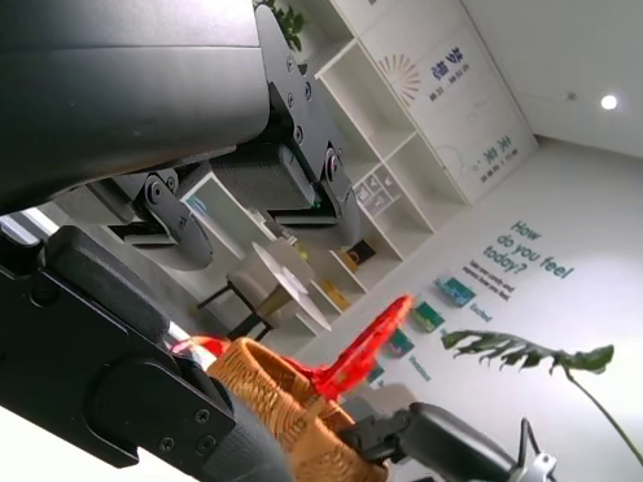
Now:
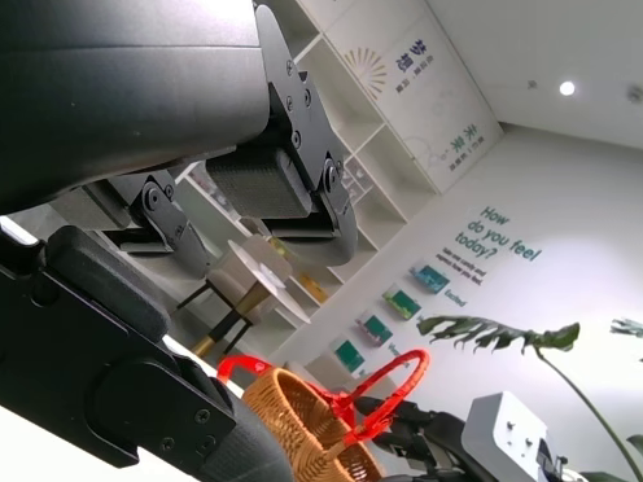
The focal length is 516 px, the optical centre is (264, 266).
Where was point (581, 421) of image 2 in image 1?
[609, 447]
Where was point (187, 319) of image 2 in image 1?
[207, 320]
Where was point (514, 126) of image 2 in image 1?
[550, 139]
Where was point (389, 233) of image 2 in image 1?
[415, 243]
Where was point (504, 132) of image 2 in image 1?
[540, 145]
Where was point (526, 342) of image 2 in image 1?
[556, 362]
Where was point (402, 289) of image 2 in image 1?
[426, 301]
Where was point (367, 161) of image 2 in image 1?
[396, 169]
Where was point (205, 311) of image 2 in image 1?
[225, 312]
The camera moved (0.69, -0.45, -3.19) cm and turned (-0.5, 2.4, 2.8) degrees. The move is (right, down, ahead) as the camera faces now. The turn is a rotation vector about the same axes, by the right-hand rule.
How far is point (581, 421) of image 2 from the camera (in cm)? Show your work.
Match in image 1: (609, 447)
Lens distortion: small
Without the rotation = (609, 447) rotated by (0.5, -2.4, -2.8) degrees = (586, 421)
Disparity in x = 586 - 581 = 5 px, too small to triangulate
Depth by eye ≈ 255.7 cm
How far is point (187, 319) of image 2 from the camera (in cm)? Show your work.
Match in image 1: (207, 320)
Lens distortion: small
Without the rotation = (207, 320) rotated by (0.5, -2.4, -2.8) degrees = (188, 319)
Disparity in x = 188 - 187 = 1 px, too small to triangulate
Depth by eye ≈ 359.5 cm
